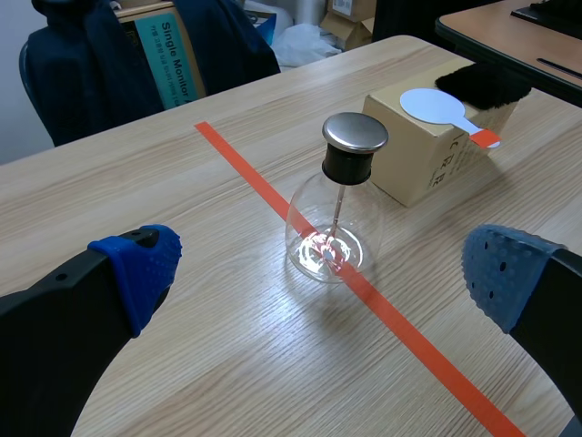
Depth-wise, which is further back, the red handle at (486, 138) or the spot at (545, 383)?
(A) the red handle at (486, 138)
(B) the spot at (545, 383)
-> (A)
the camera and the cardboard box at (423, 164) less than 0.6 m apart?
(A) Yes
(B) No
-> (A)
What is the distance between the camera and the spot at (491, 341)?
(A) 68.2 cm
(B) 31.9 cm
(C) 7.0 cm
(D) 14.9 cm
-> (B)
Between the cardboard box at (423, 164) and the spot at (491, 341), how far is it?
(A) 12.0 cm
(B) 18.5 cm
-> (B)
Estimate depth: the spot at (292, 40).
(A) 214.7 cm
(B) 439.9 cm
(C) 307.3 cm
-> (A)
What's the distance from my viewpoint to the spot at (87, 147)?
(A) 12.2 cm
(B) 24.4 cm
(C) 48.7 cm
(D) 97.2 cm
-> (C)
